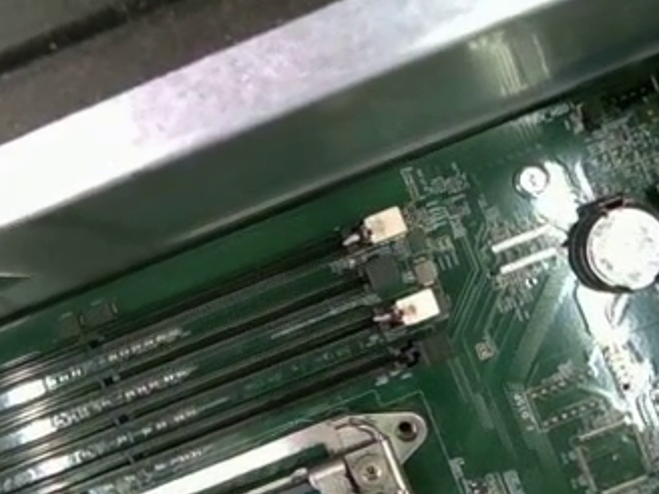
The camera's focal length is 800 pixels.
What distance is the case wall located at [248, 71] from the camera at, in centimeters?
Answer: 5.4
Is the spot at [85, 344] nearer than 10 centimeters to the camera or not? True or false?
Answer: False
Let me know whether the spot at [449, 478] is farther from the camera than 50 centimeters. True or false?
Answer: False
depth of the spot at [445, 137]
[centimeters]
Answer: 20.1
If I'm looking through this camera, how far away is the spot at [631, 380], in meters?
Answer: 0.202
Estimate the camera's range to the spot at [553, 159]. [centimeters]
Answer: 20.5
